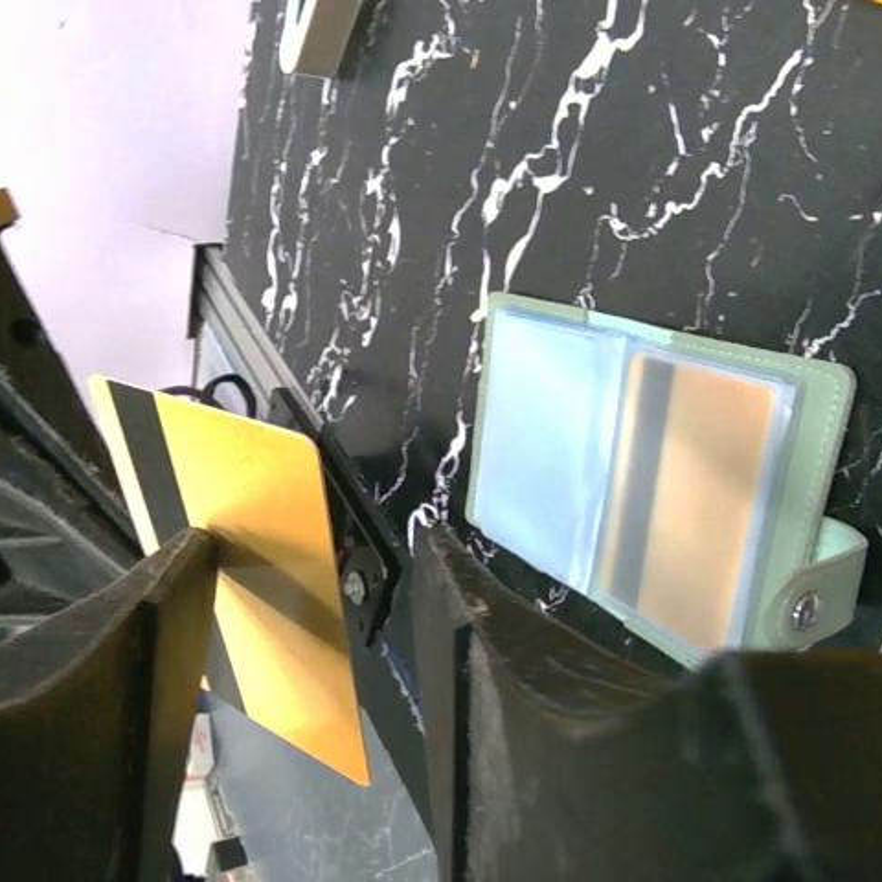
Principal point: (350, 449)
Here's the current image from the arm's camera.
Prompt: To reach the protruding card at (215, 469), what x, y, z offset in metres should be added to the fingertip position? Axes are the camera's: x right, y down, z forward.
Response: -0.015, -0.014, -0.012

